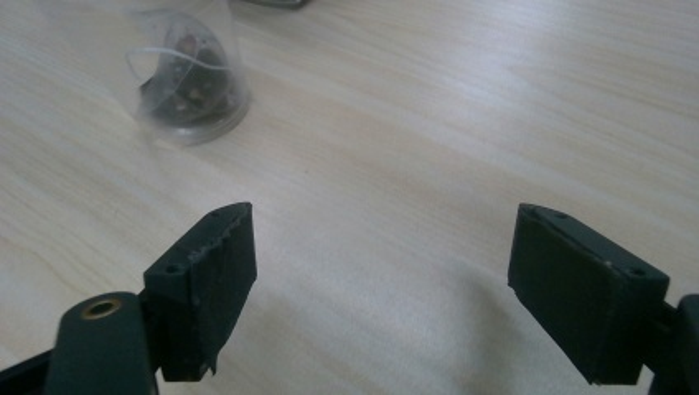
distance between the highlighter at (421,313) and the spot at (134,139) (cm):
Highlighter not found
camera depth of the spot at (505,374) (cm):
10.4
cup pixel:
(185,78)
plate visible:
No
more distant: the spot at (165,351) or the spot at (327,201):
spot at (327,201)
